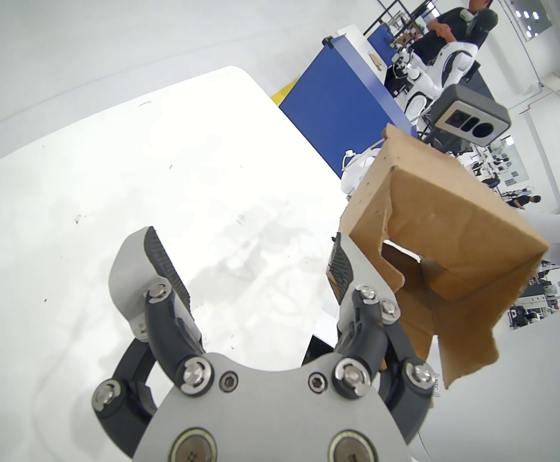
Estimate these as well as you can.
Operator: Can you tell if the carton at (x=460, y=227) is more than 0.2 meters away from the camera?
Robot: No.
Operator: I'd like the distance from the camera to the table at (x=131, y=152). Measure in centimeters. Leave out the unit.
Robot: 35.9
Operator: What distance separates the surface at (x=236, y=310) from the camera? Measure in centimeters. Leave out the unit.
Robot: 38.0
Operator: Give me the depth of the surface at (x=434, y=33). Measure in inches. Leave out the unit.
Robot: 70.1
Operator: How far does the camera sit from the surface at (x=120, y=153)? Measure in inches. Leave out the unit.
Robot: 13.7
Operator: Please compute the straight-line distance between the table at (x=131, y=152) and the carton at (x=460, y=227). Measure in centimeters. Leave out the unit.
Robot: 45.4
